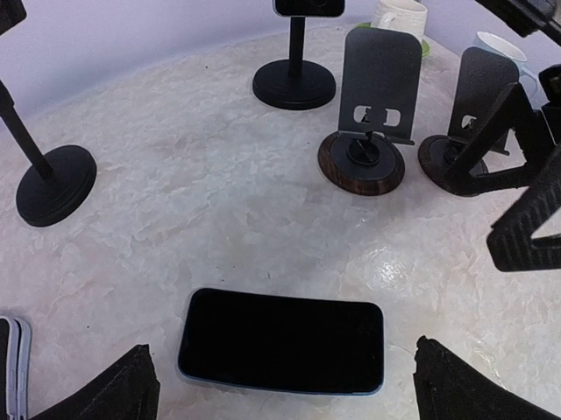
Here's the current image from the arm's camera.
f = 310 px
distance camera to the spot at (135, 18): 39.1 cm
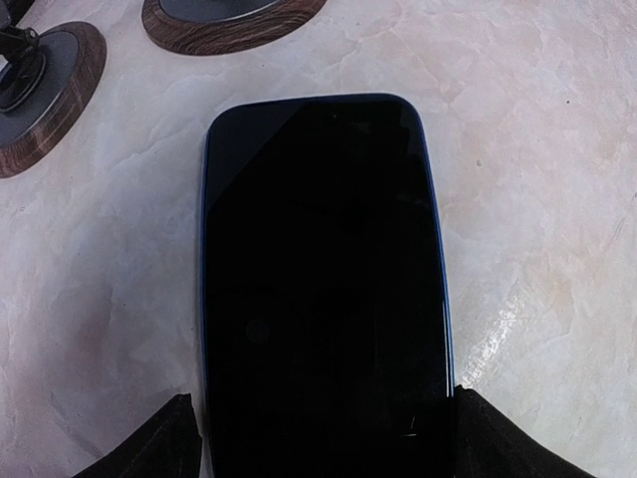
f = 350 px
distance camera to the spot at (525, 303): 10.3 cm
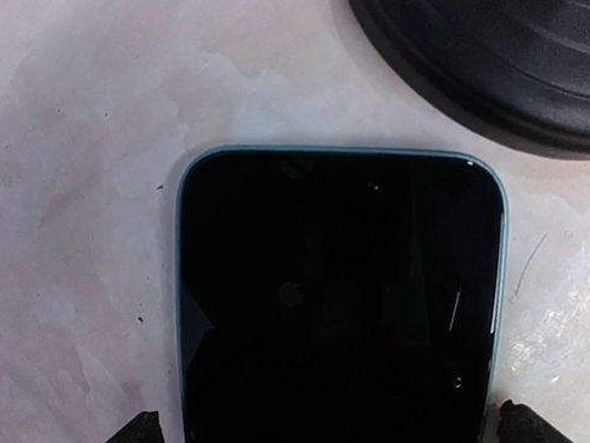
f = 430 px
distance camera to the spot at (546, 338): 9.0 cm
